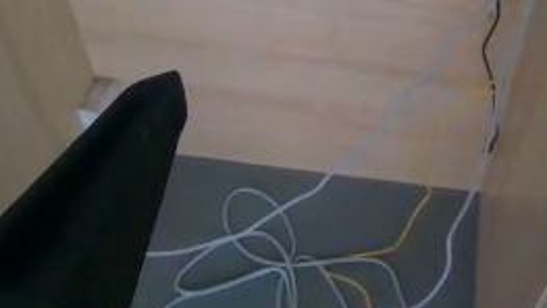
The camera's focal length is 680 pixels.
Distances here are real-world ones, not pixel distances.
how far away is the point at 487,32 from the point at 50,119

0.697 m

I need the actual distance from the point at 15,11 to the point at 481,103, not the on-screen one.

0.708 m

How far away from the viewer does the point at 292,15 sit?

1.077 m

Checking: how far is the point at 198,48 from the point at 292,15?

0.189 m

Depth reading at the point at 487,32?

0.987 m

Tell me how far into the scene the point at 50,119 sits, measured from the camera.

1.179 m

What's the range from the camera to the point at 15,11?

1.044 m

